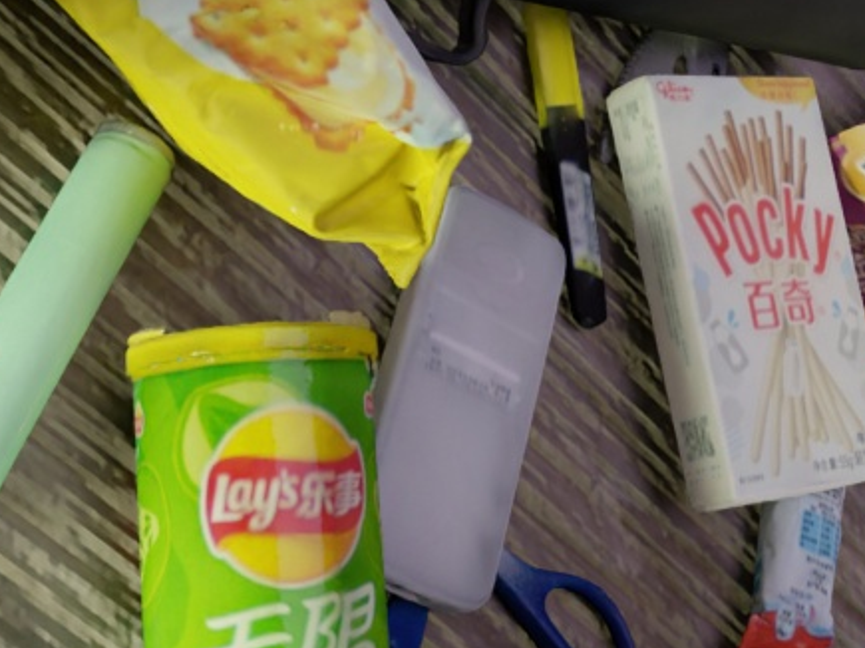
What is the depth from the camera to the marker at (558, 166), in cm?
65.9
